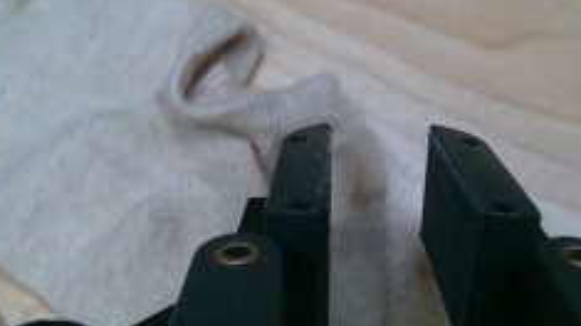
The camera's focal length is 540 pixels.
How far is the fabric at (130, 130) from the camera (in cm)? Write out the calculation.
True size ~ 8.3 cm
Opposite edges: (39, 294), (202, 3)
Size in the image = sqrt((202 - 39)**2 + (294 - 3)**2) = 334 px
Distance = focal length * true size / size in the image = 540 * 8.3 / 334 = 13.4 cm
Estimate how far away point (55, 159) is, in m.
0.116
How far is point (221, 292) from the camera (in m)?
0.061
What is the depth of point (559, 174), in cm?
12.1
